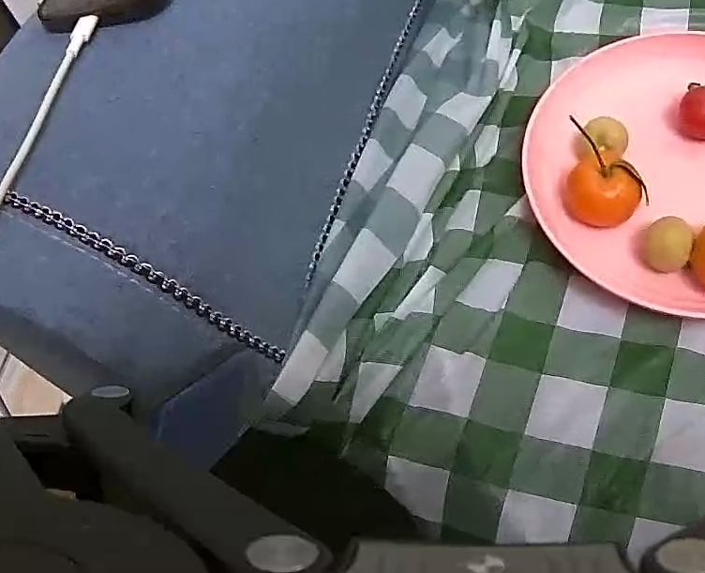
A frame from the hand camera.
Operator: Between the dark stem at [603, 164] and the surface at [202, 237], how far is it?
Robot: approximately 0.196 metres
Operator: Between the surface at [32, 45] and the surface at [200, 297], how far is it?
Robot: approximately 0.161 metres
Operator: Between the surface at [566, 434] and the surface at [245, 42], how far is it?
Robot: approximately 0.234 metres
Operator: Between the surface at [525, 171] and the surface at [498, 516], how far is it?
Robot: approximately 0.176 metres
Operator: Range to the dark stem at [603, 164]?
Robot: approximately 0.327 metres
